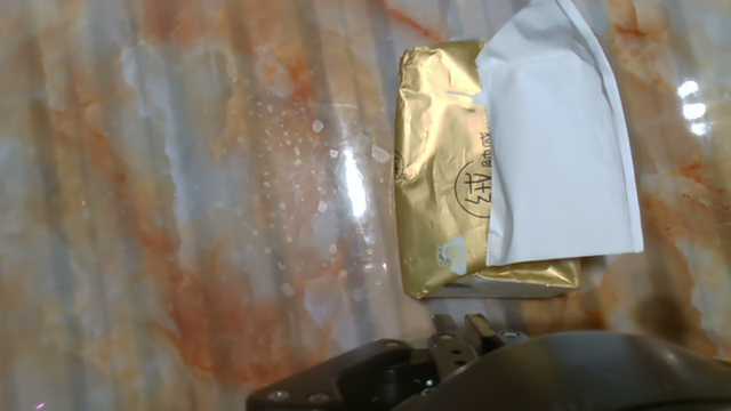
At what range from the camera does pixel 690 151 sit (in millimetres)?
316

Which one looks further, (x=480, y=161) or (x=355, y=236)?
(x=355, y=236)

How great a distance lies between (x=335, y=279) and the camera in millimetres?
321

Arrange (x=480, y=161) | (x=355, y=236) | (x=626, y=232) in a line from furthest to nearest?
(x=355, y=236), (x=480, y=161), (x=626, y=232)

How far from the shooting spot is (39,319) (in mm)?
327

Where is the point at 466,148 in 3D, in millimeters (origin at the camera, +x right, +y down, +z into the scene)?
(49, -31, 271)

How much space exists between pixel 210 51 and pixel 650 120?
0.280 meters

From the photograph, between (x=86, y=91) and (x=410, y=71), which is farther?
(x=86, y=91)

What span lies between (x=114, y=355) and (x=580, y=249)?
28.0 centimetres

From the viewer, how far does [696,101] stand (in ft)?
1.044

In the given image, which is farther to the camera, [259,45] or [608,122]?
[259,45]

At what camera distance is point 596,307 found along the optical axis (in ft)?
1.026

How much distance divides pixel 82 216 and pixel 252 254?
0.368 ft

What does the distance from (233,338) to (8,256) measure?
0.155 m

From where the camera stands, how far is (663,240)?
31.3 cm

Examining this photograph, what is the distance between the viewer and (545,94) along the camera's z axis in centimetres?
25.6

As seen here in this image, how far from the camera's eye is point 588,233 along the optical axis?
0.243 metres

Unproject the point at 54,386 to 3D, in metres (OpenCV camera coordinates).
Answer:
(-0.199, 0.111, 0.323)

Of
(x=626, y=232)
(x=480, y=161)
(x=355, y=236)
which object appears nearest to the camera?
(x=626, y=232)

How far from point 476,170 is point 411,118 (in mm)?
45

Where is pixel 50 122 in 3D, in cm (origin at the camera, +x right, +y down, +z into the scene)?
(-20.9, -5.5, 33.7)

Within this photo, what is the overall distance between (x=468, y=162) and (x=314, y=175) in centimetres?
10.4

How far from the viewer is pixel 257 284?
0.323 metres
